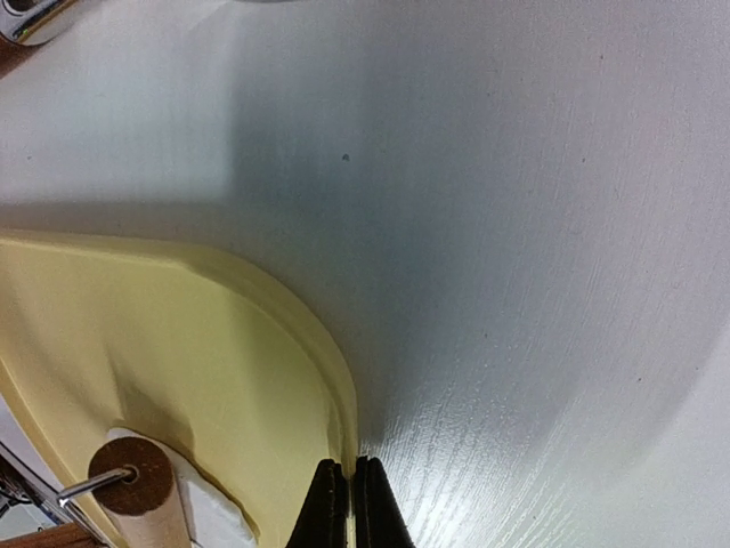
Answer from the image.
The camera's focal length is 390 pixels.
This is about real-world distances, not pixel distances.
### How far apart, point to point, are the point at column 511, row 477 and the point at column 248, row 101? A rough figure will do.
Approximately 11 cm.

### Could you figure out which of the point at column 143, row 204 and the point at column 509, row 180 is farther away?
That's the point at column 143, row 204.

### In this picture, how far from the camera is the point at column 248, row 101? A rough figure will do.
About 7 cm from the camera.

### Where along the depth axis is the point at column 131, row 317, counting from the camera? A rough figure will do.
That's 10 cm.

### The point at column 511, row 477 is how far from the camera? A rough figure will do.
That's 9 cm.

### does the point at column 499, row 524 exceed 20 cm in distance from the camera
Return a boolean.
false

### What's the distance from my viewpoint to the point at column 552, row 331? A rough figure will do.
7 cm.

